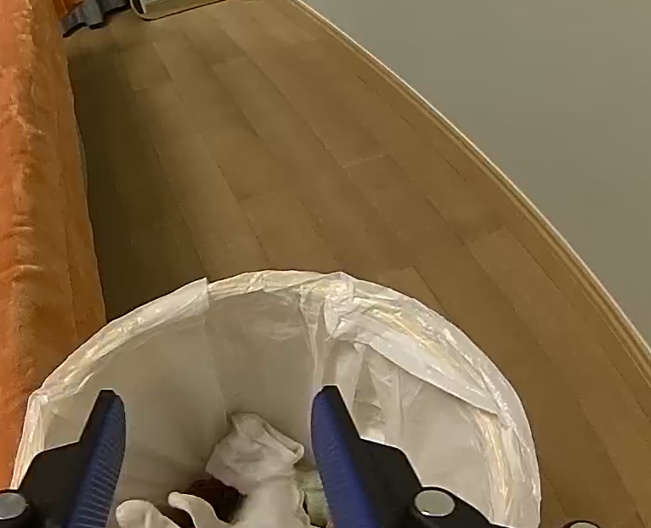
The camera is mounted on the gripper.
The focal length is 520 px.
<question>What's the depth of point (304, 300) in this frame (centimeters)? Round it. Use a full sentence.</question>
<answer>The z-distance from the camera to point (304, 300) is 31 cm.</answer>
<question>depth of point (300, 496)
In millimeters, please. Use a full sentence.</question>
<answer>In this image, the depth of point (300, 496) is roughly 357 mm.</answer>
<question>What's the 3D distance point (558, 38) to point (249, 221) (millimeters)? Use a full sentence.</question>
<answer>The Euclidean distance from point (558, 38) to point (249, 221) measures 691 mm.</answer>
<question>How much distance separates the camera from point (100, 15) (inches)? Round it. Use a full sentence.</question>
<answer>The z-distance from the camera to point (100, 15) is 68 in.</answer>
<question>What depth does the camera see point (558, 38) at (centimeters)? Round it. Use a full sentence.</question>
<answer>In this image, the depth of point (558, 38) is roughly 75 cm.</answer>
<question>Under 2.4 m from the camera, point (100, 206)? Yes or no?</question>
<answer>Yes</answer>
